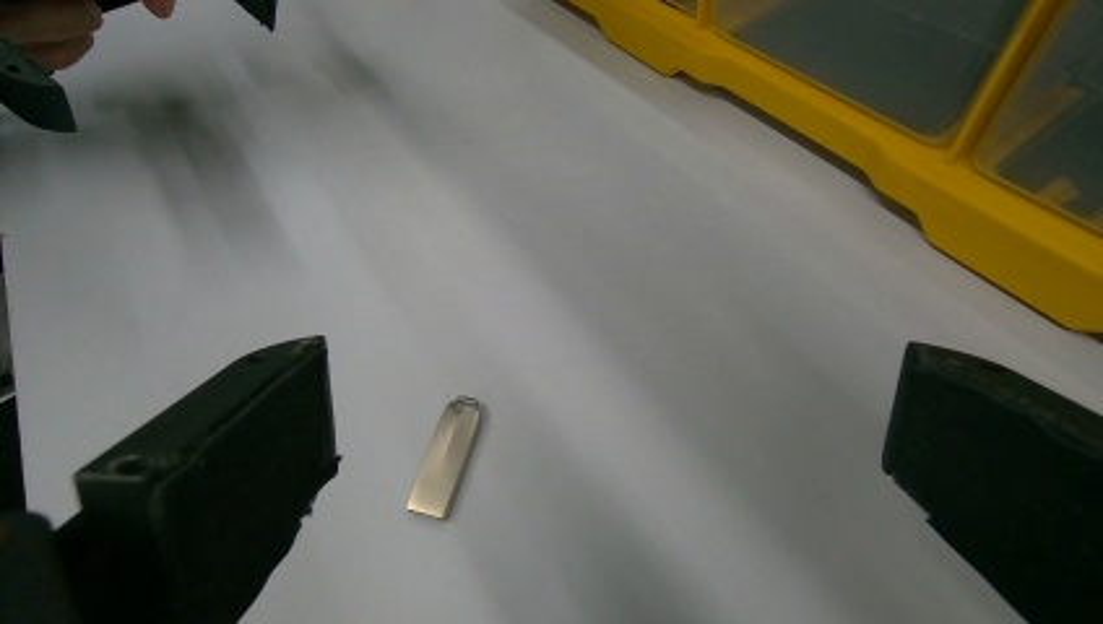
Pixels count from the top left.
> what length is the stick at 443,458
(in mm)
39 mm
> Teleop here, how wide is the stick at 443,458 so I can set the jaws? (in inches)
0.5 in
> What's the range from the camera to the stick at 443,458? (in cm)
17.5 cm
